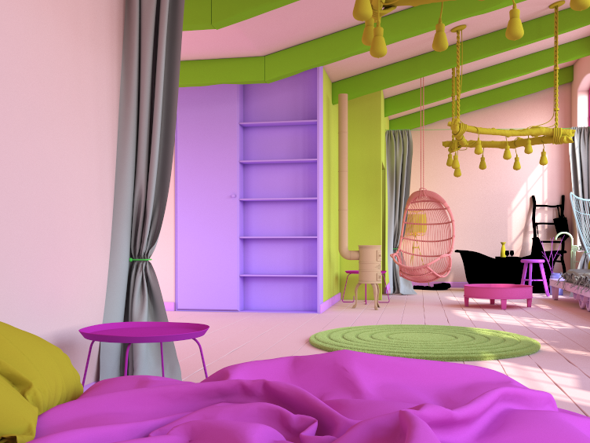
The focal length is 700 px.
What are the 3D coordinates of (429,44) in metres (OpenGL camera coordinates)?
(1.74, 2.28, -9.13)

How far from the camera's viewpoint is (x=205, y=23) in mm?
5805

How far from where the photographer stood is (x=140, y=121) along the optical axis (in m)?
4.01

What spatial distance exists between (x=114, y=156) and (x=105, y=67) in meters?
0.49

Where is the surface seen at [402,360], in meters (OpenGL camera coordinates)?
(0.34, -0.44, -2.22)

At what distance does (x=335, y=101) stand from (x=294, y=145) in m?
1.30

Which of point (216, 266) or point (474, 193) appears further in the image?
point (474, 193)

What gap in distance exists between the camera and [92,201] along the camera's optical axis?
368 centimetres

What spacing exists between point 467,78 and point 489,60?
1.83 feet

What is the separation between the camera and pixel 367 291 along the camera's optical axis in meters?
10.5

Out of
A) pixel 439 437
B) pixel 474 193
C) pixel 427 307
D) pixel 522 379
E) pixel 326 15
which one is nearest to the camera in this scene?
pixel 439 437

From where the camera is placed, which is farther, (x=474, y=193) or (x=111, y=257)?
(x=474, y=193)

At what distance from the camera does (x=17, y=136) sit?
300 centimetres

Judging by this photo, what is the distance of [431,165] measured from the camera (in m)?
13.6

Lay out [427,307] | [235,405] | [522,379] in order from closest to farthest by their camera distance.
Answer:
[235,405] < [522,379] < [427,307]

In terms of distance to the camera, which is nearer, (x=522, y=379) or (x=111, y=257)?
(x=111, y=257)

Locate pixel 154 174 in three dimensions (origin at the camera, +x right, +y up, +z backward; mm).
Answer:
(-802, 267, -3977)

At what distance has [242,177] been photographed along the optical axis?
8778mm

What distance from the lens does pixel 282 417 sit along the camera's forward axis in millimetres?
1739

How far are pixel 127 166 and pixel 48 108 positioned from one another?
78cm

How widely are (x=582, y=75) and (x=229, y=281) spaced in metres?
7.63

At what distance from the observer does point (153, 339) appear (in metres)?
2.93

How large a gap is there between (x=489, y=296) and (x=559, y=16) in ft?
12.3
